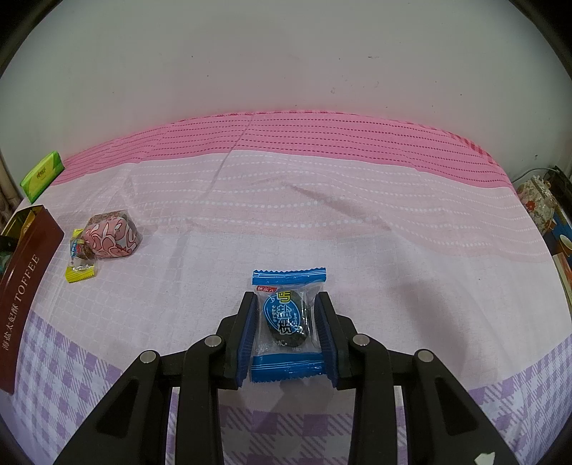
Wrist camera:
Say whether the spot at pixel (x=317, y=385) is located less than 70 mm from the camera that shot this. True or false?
false
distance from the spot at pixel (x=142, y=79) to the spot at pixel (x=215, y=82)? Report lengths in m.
about 0.160 m
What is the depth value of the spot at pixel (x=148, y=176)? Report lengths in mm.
about 222 mm
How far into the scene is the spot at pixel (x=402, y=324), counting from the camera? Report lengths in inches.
about 4.4 in
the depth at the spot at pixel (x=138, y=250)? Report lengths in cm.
about 14.9 cm
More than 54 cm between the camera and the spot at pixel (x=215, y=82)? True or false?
false
